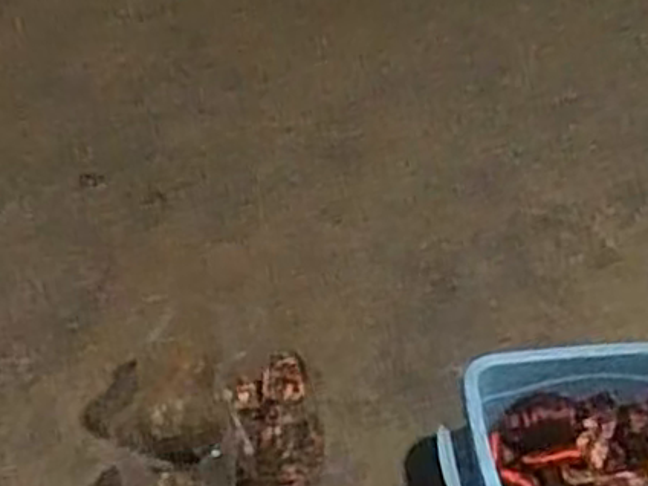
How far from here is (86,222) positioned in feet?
4.377

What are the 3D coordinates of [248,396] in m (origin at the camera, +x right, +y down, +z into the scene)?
(-0.073, 0.148, 0.954)

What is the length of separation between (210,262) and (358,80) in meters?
0.429

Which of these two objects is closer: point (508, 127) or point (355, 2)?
point (508, 127)

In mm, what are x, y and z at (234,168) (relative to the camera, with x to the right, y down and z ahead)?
(-123, -101, 1393)

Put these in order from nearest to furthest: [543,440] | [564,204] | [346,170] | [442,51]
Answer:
[543,440], [564,204], [346,170], [442,51]

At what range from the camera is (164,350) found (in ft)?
3.548

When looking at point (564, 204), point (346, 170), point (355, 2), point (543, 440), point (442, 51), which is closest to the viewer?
point (543, 440)

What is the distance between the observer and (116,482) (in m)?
0.994

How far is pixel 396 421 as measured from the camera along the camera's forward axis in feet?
3.502

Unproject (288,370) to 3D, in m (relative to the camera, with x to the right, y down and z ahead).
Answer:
(-0.034, 0.122, 0.952)

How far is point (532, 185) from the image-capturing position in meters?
1.285

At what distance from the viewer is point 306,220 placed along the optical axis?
51.42 inches

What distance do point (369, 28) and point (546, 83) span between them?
32.5cm

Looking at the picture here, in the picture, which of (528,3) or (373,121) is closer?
(373,121)

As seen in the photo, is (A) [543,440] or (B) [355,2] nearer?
(A) [543,440]

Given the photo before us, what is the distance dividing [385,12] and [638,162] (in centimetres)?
53.1

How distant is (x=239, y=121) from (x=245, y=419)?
2.091 feet

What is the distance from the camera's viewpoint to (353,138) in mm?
1425

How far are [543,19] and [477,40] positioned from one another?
0.387 ft

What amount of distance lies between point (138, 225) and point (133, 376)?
0.929 ft

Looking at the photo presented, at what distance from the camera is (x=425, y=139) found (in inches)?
55.32

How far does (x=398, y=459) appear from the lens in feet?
3.287
